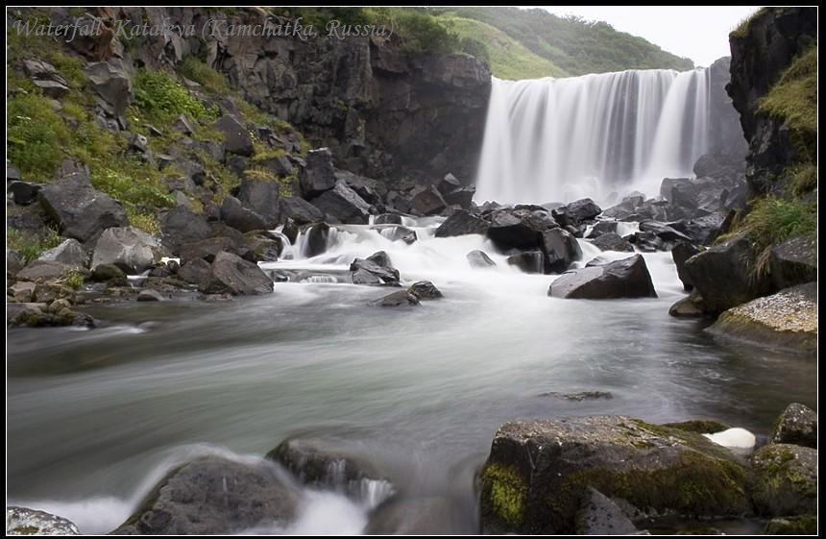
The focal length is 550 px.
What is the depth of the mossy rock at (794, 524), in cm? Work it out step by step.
Edges: (765, 524), (817, 524)
True size ≈ 24.0 cm
Apparent size = 817 - 765 = 52 px
Depth = focal length * true size / apparent size = 550 * 24.0 / 52 = 253.8 cm
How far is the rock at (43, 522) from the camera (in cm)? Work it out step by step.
Edges: (6, 529), (79, 529)
True size ≈ 35.7 cm
Apparent size = 79 - 6 = 73 px
Depth = focal length * true size / apparent size = 550 * 35.7 / 73 = 269.0 cm
